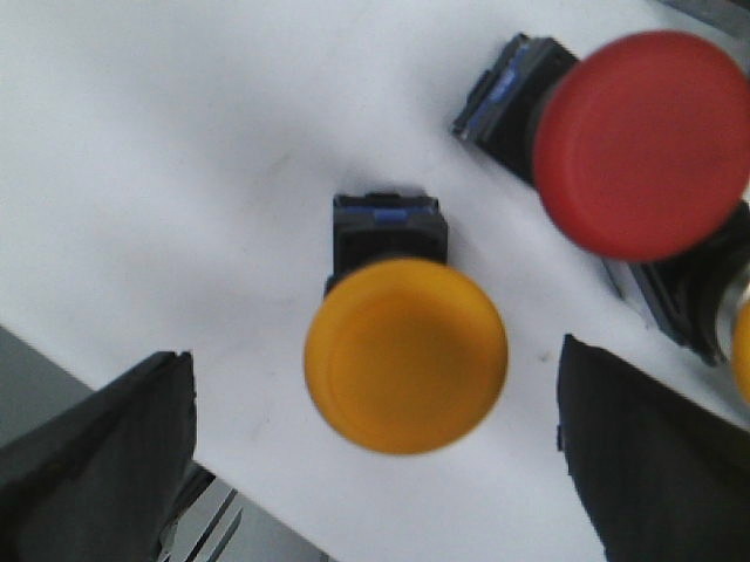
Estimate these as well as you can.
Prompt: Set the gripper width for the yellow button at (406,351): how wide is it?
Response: 3.8 cm

